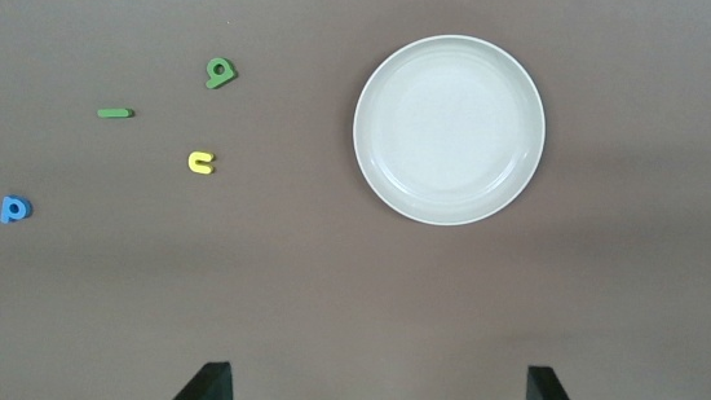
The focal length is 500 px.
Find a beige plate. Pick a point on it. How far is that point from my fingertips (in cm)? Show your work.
Where the fingertips would meet: pixel (384, 377), depth ≈ 16.4 cm
Beige plate: pixel (447, 130), depth ≈ 53.3 cm
Ahead = object depth - fingertip depth = 53.3 - 16.4 = 36.9 cm
Right of the fingertips ≈ 4.4 cm
Down from the fingertips ≈ -12.9 cm
Total distance = sqrt(ahead^2 + right^2 + down^2) = sqrt(36.9^2 + 4.4^2 + (-12.9)^2) = 39.3 cm
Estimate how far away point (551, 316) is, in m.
0.605
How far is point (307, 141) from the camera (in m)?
0.541
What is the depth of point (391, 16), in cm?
50.4
